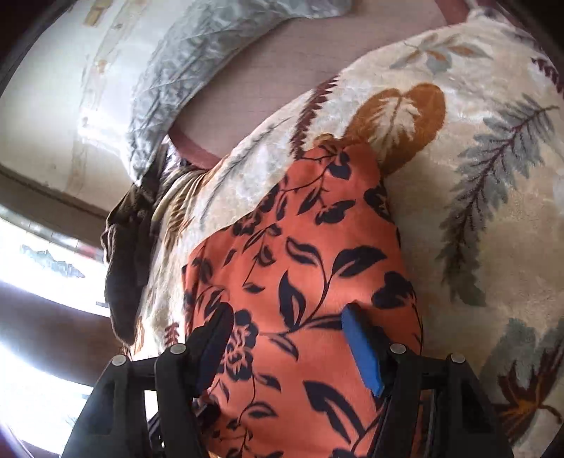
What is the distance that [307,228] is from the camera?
0.15 metres

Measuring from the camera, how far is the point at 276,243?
0.559ft

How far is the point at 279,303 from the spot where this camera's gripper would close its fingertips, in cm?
2.2

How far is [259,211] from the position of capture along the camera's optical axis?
7.91 inches

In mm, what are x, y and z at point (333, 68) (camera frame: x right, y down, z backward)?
(87, -323, -283)

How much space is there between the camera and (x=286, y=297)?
147mm

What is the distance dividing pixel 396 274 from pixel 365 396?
6.8cm

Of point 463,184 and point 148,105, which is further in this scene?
point 148,105

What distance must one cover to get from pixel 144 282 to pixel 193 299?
18.85 inches

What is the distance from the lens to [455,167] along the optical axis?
0.12 m

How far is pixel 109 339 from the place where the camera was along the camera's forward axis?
0.78 metres

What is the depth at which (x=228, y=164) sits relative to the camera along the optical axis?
403mm

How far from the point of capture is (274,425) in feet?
0.38

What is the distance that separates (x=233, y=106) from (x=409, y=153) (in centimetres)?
36.5

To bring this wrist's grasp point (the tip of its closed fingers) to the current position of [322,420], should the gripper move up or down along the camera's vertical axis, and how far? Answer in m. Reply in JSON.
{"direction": "down", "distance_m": 0.064}

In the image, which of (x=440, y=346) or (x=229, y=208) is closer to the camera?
(x=440, y=346)

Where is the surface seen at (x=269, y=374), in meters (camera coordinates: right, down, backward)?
(-0.011, 0.090, -0.135)

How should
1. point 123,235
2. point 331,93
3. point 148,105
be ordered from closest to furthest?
point 331,93, point 148,105, point 123,235

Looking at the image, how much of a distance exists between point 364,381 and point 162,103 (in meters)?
0.48

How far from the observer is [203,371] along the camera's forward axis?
0.233ft

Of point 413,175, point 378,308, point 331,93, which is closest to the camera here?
point 378,308

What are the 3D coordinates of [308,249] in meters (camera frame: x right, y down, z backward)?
(0.015, 0.001, -0.146)

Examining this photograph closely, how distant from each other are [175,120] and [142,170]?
182mm

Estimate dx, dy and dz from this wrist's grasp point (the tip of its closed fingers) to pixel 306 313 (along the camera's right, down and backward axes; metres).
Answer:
(0.012, 0.005, -0.002)

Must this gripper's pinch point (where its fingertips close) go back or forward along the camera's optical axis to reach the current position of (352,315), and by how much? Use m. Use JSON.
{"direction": "back", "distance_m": 0.030}

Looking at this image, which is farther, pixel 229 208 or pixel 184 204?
pixel 184 204

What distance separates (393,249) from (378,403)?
0.09 metres
